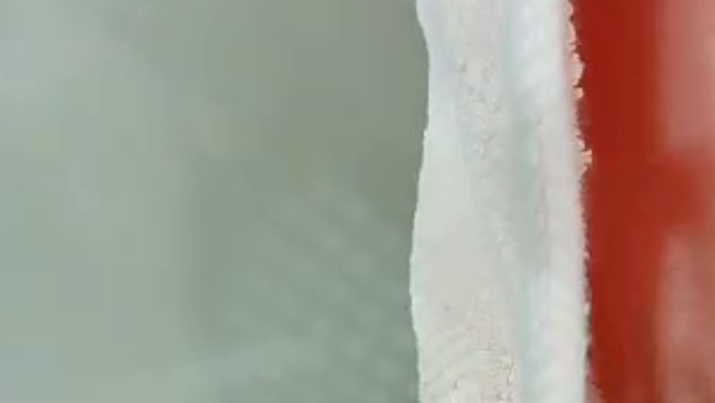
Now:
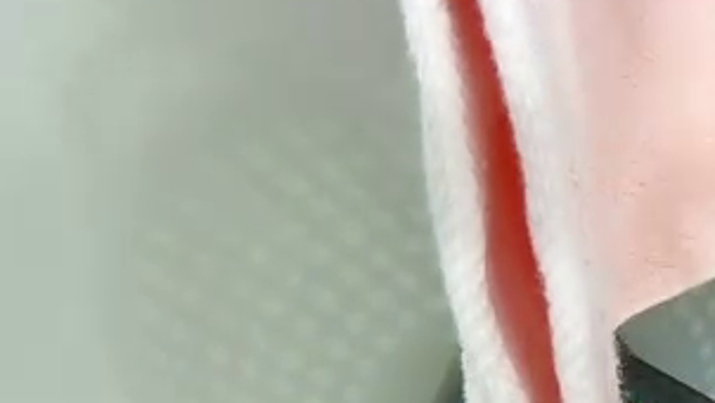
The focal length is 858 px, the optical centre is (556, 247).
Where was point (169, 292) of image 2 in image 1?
[265, 297]
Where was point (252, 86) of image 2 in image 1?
[359, 92]
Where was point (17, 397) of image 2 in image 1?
[101, 397]
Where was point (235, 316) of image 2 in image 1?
[332, 323]
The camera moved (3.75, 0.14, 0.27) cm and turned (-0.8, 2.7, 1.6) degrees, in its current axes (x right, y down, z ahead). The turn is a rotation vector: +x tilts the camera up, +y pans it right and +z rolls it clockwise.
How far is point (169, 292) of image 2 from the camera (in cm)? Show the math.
Match in image 1: (265, 297)
Lens distortion: too large to triangulate
Depth: about 48.2 cm
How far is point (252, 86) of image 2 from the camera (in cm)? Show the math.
Match in image 1: (359, 92)
Lens distortion: too large to triangulate
Depth: about 46.8 cm
